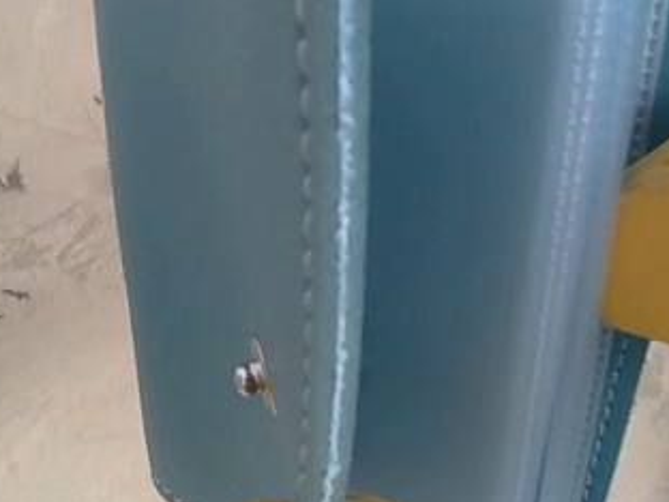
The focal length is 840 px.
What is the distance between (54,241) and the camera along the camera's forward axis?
41.9 cm

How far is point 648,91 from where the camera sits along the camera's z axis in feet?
0.328

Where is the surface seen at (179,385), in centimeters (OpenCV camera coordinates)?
(-2.3, 1.9, 12.1)

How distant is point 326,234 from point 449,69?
31 mm

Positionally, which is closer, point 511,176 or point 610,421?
point 511,176

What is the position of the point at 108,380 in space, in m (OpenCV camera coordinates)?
(-0.103, 0.059, 0.377)

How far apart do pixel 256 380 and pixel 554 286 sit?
0.114ft

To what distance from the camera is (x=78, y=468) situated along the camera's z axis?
1.126ft

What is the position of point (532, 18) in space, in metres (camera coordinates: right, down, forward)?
(0.019, -0.022, 0.081)

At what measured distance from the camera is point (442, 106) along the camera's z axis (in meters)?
0.089

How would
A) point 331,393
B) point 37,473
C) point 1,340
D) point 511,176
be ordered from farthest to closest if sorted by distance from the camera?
point 1,340
point 37,473
point 511,176
point 331,393

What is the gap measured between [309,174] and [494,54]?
2.8cm

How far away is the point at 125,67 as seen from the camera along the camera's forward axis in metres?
0.111

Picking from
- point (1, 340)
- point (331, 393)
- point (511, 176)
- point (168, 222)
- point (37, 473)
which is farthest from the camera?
point (1, 340)

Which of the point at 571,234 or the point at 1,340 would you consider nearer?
the point at 571,234

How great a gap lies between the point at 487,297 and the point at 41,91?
45.1 centimetres

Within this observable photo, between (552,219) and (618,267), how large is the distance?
12 mm

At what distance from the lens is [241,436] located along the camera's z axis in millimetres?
105

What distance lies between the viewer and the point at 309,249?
7.0 centimetres

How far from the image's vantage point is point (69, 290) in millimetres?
402

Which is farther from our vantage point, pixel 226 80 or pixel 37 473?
pixel 37 473

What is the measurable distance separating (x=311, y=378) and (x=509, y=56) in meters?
0.038

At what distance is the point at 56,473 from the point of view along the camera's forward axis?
33.8 cm
